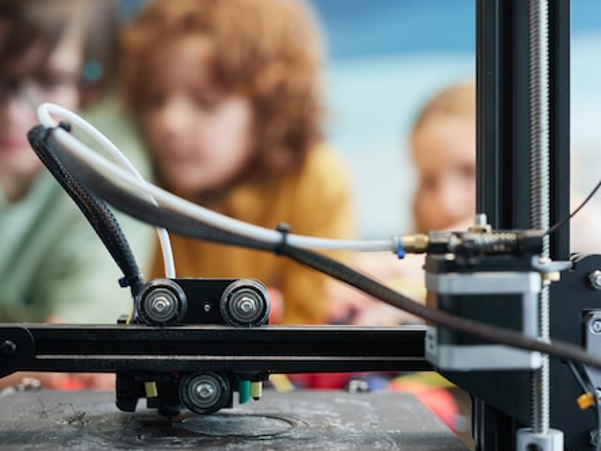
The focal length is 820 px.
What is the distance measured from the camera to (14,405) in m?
1.03

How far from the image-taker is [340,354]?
902 mm

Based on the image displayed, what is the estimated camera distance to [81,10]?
2757 mm

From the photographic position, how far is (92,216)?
90 centimetres

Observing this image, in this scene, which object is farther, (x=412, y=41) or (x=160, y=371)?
(x=412, y=41)

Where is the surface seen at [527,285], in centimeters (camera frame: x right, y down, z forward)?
(21, 5, 76)

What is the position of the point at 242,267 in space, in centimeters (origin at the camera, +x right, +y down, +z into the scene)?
(-19, 14, 268)

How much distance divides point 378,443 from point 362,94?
2033 mm

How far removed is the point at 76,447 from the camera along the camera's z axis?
82 cm

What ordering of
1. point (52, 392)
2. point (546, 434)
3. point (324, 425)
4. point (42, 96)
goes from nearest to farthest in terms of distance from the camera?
point (546, 434), point (324, 425), point (52, 392), point (42, 96)

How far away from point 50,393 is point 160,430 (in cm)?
29

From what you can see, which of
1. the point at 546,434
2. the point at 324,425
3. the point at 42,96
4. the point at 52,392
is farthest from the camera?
the point at 42,96

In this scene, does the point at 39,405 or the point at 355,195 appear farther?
the point at 355,195

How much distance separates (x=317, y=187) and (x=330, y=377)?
797 millimetres

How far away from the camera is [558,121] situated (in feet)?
2.93

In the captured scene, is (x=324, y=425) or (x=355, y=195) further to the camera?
(x=355, y=195)

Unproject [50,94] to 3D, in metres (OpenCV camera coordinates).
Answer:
(-0.84, -0.44, 2.73)

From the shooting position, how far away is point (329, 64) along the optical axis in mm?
2782

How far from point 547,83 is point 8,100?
223 centimetres

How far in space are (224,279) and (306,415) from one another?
210 mm

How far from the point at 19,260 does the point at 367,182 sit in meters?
1.19

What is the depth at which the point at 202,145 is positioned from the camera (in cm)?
275

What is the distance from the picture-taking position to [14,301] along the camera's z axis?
8.78 feet
